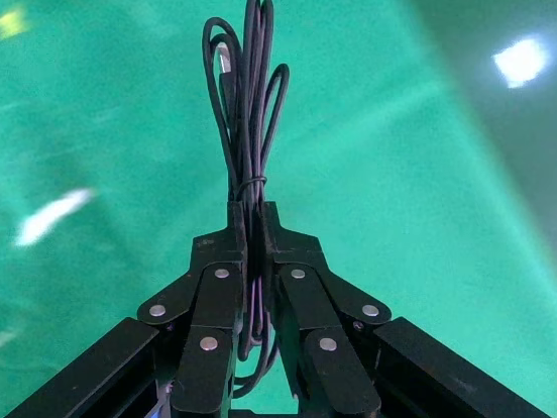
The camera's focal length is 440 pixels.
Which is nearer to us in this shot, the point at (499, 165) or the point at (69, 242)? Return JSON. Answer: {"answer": "point at (69, 242)"}
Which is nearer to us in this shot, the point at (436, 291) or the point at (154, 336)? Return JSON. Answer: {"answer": "point at (154, 336)"}
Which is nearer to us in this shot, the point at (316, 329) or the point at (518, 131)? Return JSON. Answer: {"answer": "point at (316, 329)"}
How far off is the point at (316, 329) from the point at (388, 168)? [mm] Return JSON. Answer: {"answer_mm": 249}
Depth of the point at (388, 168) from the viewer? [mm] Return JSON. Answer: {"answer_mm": 326}
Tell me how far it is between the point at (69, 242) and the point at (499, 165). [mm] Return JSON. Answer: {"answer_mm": 312}
